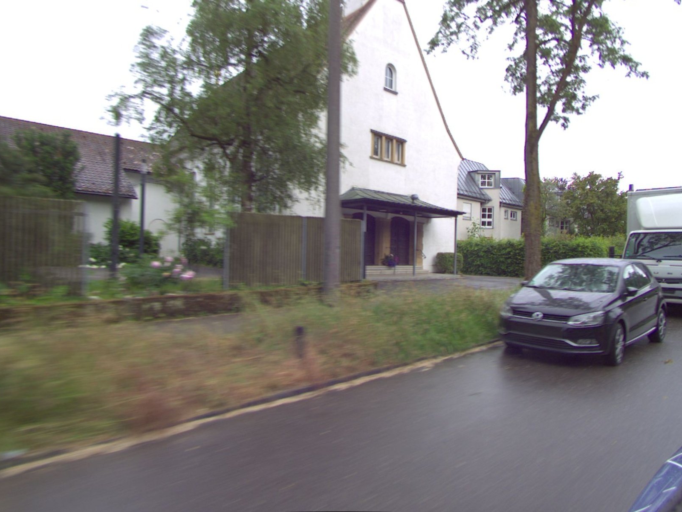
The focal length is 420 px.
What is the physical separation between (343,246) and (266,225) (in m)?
2.35

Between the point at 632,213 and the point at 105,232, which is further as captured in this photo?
the point at 105,232

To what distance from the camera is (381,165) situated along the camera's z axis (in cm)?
1993

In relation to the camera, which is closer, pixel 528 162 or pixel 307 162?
pixel 528 162

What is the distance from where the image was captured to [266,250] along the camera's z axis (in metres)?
9.57

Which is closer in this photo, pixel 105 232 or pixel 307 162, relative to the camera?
pixel 307 162

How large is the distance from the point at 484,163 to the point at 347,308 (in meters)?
36.0

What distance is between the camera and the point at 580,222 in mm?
40557

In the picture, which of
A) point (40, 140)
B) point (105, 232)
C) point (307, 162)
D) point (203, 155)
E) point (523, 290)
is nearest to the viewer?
point (523, 290)

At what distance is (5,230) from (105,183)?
1439 cm

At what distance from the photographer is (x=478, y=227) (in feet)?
112

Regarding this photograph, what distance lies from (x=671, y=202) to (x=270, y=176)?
10650 millimetres

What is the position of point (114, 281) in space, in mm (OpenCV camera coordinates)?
(-4579, 490, 8555)

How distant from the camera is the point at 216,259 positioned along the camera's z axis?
9241 mm

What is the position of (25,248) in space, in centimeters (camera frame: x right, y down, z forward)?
(-595, -13, 797)

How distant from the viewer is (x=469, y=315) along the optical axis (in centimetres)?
758

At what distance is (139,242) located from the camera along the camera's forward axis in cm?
1729

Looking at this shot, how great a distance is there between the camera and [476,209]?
33824 mm

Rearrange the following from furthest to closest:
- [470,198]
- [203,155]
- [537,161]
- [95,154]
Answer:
[470,198] > [95,154] > [203,155] > [537,161]

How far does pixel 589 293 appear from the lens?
6085 millimetres

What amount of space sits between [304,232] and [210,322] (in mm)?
3456

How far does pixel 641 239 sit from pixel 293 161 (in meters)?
10.1

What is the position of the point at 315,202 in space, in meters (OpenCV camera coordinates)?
(-0.73, -1.49, 12.09)
